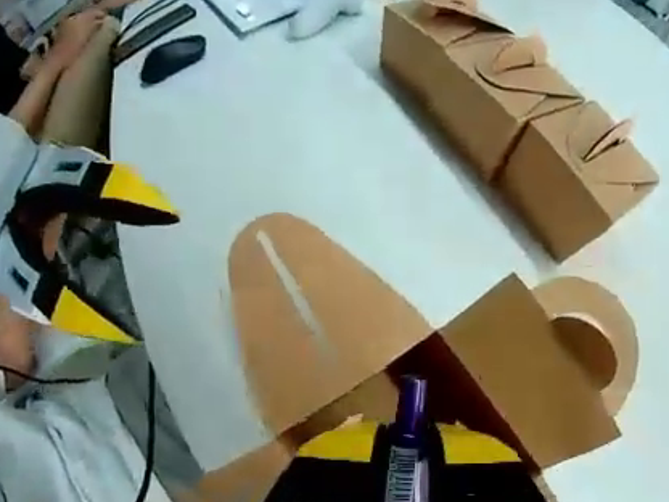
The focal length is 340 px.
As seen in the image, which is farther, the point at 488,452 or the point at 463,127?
the point at 463,127

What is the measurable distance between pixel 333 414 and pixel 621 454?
253 mm

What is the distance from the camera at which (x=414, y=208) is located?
274 mm

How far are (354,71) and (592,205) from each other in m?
0.286

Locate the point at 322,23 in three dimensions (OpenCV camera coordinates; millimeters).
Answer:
(-32, -300, 378)

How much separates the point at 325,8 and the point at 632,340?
18.91 inches

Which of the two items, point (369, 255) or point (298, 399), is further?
point (369, 255)

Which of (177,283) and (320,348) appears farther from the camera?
(177,283)

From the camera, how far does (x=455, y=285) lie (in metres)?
0.246

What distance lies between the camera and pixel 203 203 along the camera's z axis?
29.3 centimetres

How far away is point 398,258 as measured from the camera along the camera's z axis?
0.259 m

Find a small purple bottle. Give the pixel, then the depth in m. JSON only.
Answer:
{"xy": [406, 460], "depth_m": 0.096}

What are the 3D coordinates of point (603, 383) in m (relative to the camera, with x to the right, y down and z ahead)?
(0.110, 0.056, 0.101)

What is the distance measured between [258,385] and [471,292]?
0.569 feet

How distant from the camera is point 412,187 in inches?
11.12

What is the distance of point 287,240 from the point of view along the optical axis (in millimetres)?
161

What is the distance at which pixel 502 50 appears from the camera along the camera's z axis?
0.208m

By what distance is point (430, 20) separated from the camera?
25.7 centimetres
